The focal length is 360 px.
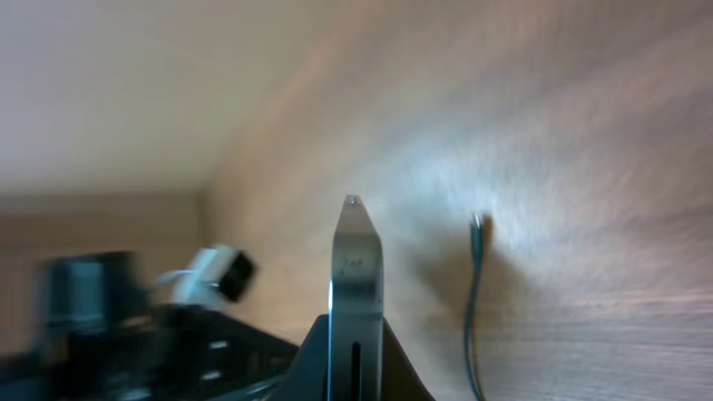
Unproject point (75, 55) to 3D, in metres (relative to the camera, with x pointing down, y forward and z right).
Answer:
(-0.172, 0.426, -0.331)

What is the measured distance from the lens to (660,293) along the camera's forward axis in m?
0.212

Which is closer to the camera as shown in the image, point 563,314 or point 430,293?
point 563,314

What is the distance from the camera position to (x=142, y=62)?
1.529ft

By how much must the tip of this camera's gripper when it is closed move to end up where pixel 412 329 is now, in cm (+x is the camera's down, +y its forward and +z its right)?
(9.9, 27.7, 6.2)

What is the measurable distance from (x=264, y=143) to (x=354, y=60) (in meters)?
0.273

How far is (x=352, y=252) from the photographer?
6.9 centimetres

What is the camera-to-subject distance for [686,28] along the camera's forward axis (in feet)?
0.657

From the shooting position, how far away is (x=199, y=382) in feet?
0.797

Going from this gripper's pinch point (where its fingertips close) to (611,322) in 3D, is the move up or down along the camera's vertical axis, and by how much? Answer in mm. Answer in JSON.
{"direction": "down", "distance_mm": 45}

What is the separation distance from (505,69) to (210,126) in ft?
1.771

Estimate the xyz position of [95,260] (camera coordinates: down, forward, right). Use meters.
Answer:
(0.049, 0.291, -0.209)

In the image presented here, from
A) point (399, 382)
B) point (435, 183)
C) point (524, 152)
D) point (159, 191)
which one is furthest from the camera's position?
point (159, 191)

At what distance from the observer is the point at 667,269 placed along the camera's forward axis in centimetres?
20.9

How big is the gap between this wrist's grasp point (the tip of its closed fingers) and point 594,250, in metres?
0.216

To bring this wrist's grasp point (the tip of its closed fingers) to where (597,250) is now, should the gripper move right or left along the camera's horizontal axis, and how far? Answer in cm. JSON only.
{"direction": "right", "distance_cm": 16.2}

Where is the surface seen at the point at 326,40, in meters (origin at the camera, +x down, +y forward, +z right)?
(-0.212, 0.479, -0.034)

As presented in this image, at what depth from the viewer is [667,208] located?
0.208 metres

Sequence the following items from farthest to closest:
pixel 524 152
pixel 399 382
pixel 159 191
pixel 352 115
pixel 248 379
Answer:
pixel 159 191
pixel 352 115
pixel 524 152
pixel 248 379
pixel 399 382

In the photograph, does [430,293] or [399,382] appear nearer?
[399,382]

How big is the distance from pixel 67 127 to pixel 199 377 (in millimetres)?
525

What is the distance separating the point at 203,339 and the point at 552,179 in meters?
0.277

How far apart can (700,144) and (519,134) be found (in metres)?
0.104

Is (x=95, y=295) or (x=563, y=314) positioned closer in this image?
(x=563, y=314)

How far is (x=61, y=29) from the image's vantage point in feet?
1.273

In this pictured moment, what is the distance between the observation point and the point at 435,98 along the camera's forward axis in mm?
340

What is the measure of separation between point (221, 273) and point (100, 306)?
0.296ft
